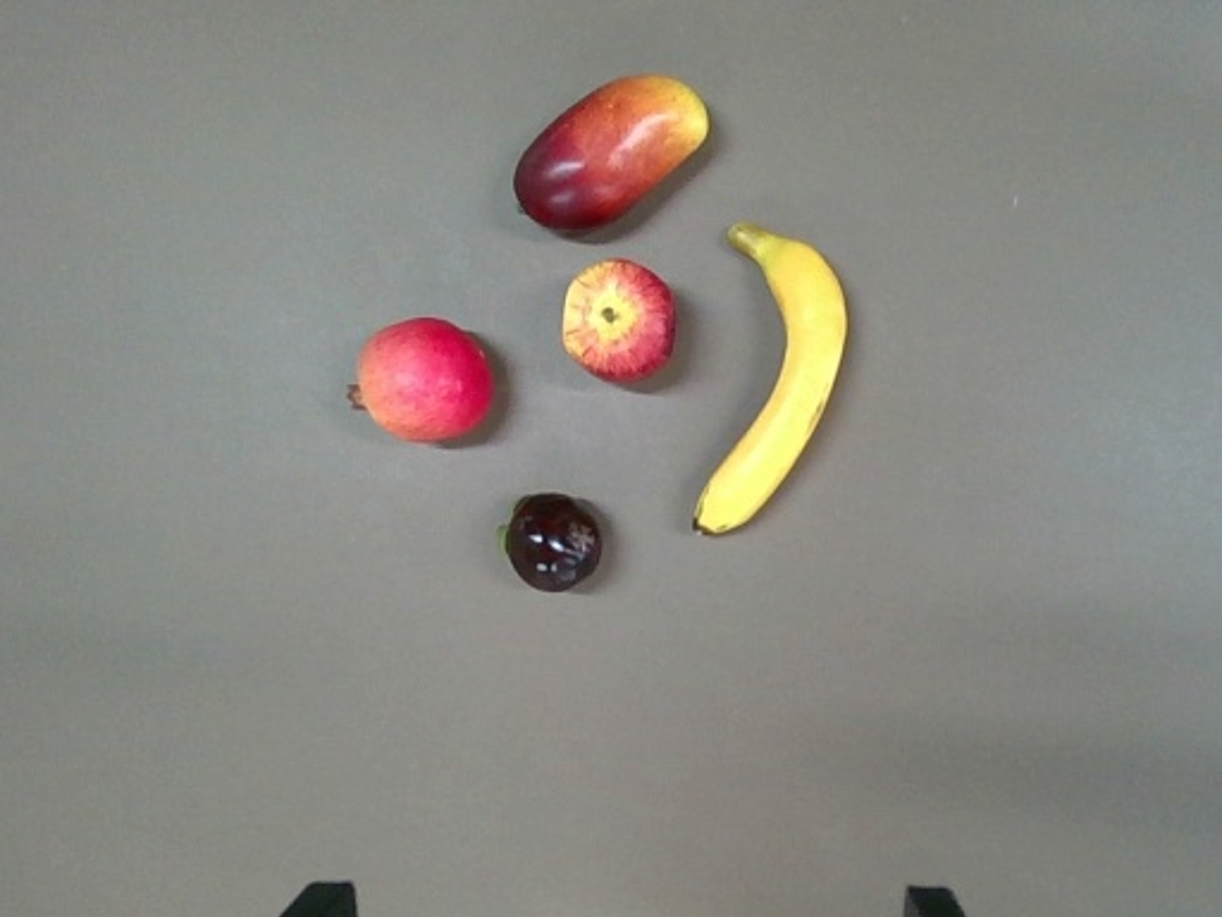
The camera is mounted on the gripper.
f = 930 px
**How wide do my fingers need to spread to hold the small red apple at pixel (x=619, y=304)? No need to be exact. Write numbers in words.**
Six centimetres

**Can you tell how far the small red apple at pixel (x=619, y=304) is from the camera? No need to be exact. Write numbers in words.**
Fifty-three centimetres

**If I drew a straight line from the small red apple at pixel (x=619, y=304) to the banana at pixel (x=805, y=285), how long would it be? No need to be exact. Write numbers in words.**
Eleven centimetres

